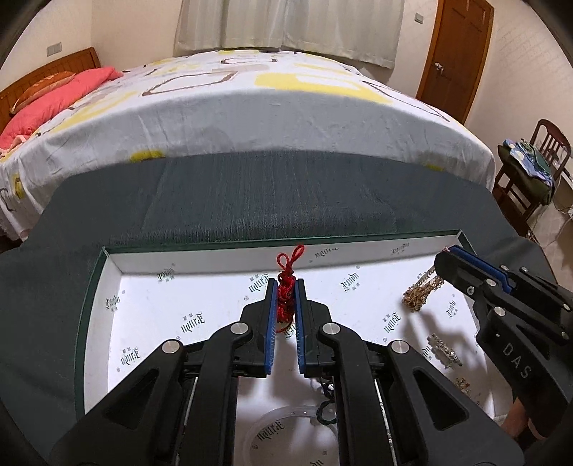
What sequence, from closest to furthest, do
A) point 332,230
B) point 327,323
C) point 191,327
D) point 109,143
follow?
1. point 327,323
2. point 191,327
3. point 332,230
4. point 109,143

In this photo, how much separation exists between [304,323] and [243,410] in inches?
3.32

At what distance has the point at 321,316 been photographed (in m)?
0.086

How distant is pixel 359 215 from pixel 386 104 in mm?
235

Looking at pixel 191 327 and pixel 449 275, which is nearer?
pixel 449 275

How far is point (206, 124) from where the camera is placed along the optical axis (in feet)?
0.997

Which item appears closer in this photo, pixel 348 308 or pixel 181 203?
pixel 348 308

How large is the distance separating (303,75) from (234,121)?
0.253 metres

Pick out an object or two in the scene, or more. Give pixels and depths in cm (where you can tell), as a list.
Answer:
- dark green cloth [269, 200]: 24.8 cm
- red knotted cord ornament [286, 280]
- wooden chair [518, 170]
- dark cord [326, 405]
- bed [250, 107]: 29.9 cm
- clear round lid [286, 437]

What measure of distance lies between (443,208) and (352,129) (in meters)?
0.193

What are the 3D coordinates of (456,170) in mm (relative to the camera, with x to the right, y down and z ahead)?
(396, -142, 387)

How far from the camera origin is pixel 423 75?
1.315 m

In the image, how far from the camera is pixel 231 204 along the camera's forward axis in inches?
9.42

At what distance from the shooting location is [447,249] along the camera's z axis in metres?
0.121

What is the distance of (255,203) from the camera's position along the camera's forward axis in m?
0.242

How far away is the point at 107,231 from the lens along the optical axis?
19.2 centimetres

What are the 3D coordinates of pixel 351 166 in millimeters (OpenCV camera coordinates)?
(97, -97, 313)

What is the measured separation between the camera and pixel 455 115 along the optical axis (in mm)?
1578
